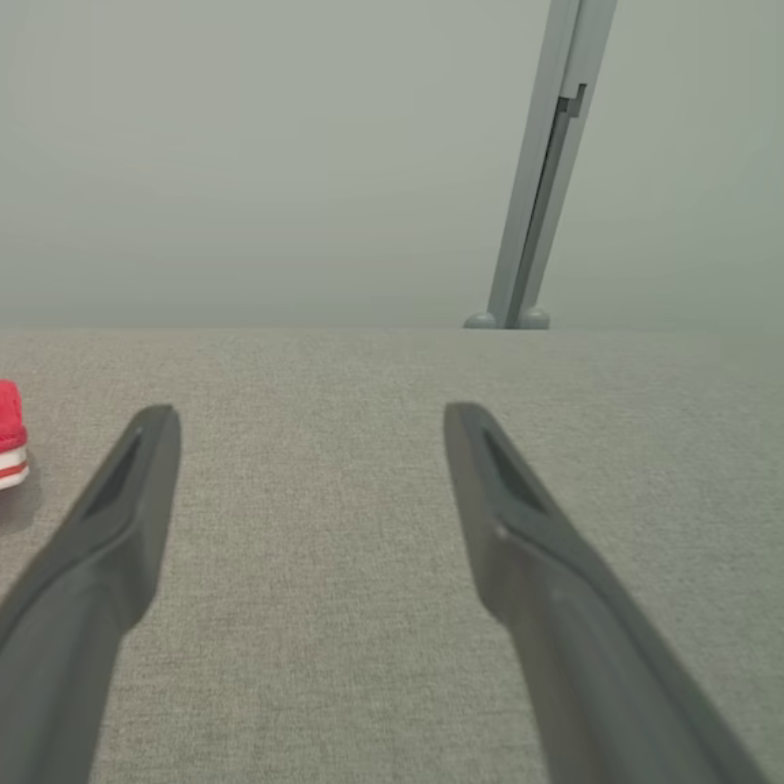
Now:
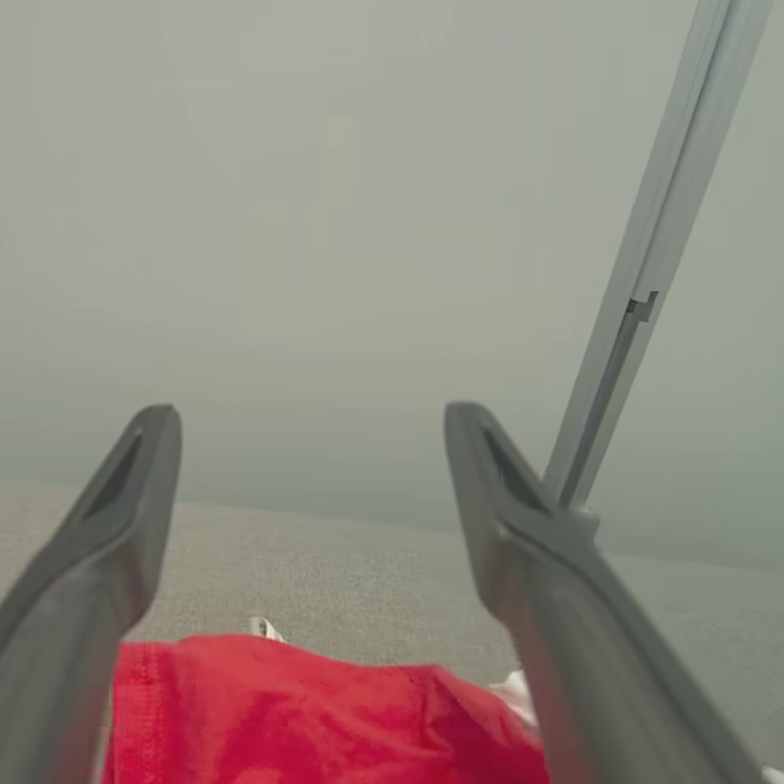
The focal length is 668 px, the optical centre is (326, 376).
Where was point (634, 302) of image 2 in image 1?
[564, 99]
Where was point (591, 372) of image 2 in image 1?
[528, 171]
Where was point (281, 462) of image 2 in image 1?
[242, 297]
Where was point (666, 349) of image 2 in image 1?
[600, 139]
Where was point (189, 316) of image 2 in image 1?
[129, 162]
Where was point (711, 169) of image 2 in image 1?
out of view
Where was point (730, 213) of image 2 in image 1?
out of view
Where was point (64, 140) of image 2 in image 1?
out of view
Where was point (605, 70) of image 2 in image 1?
out of view
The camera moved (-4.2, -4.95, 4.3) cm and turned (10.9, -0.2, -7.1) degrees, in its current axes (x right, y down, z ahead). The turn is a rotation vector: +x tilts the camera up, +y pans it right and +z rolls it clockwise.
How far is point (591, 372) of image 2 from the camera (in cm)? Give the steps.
In image 1: (528, 171)
Lens distortion: small
With the camera's turn undone = (528, 171) rotated by (-10.9, 0.2, 7.1) degrees = (539, 329)
Parallax in x = 539 - 591 = -52 px
Pixels from centre = 539 - 326 = 213 px
Depth = (focal length * move right - pixels from centre * move ahead) / parallax = (668 * (-4.2) - 213 * 4.3) / (-52) = (-2805.6 - 915.9) / (-52) = -3721.5 / (-52) = 71.6 cm
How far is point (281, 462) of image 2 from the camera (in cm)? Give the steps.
In image 1: (242, 297)
Lens distortion: small
With the camera's turn undone = (242, 297) rotated by (-10.9, 0.2, 7.1) degrees = (247, 415)
Parallax in y = 415 - 462 = -47 px
Pixels from centre = 415 - 376 = 39 px
Depth = (focal length * move down - pixels from centre * move ahead) / parallax = (668 * (-4.95) - 39 * 4.3) / (-47) = (-3306.6 - 167.7) / (-47) = -3474.3 / (-47) = 73.9 cm
